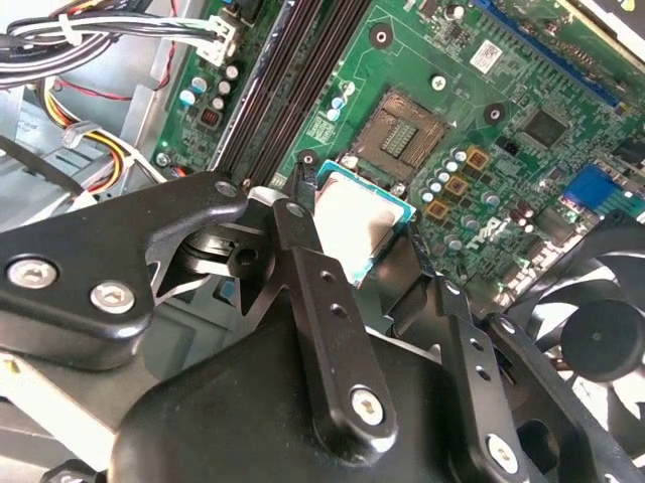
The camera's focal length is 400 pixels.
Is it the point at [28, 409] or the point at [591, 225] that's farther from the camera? the point at [591, 225]
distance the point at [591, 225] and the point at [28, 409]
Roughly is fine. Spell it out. twenty-seven centimetres
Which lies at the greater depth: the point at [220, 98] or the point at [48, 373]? the point at [220, 98]
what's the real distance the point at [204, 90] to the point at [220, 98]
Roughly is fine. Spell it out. one centimetre
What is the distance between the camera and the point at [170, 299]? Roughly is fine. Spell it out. thirty centimetres
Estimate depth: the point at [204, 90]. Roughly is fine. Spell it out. twenty-one centimetres
